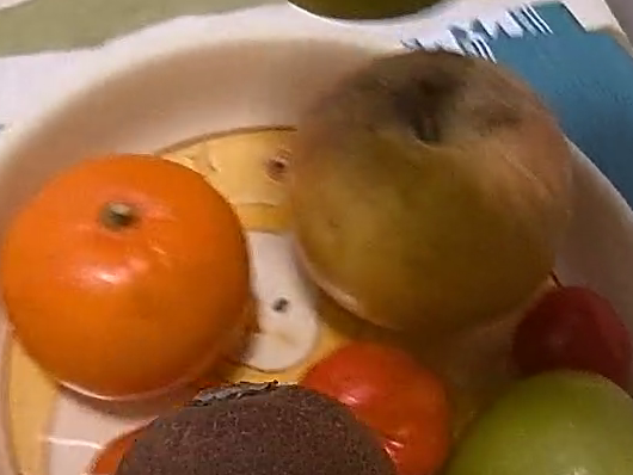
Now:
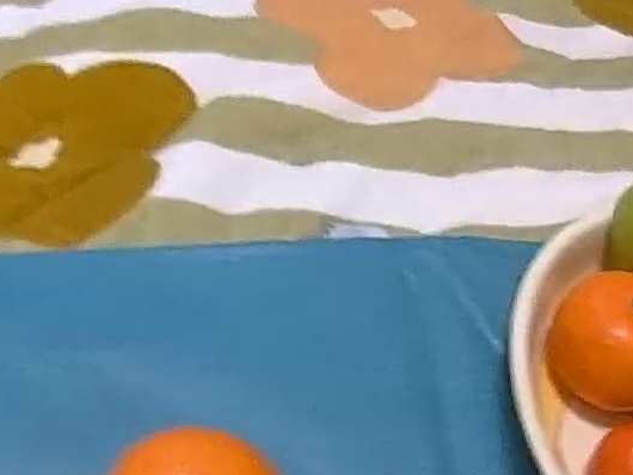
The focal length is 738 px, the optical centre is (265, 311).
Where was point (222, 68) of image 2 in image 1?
out of view
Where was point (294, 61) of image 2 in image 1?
out of view
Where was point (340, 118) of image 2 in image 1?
out of view
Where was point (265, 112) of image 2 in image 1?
out of view
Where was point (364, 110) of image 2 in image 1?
out of view
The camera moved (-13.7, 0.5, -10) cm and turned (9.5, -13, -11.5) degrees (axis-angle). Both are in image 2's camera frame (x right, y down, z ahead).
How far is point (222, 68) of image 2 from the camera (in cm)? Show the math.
In image 1: out of view, so can't triangulate
Estimated depth ≈ 68.1 cm
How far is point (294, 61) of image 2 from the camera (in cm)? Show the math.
In image 1: out of view, so can't triangulate
Estimated depth ≈ 69.6 cm
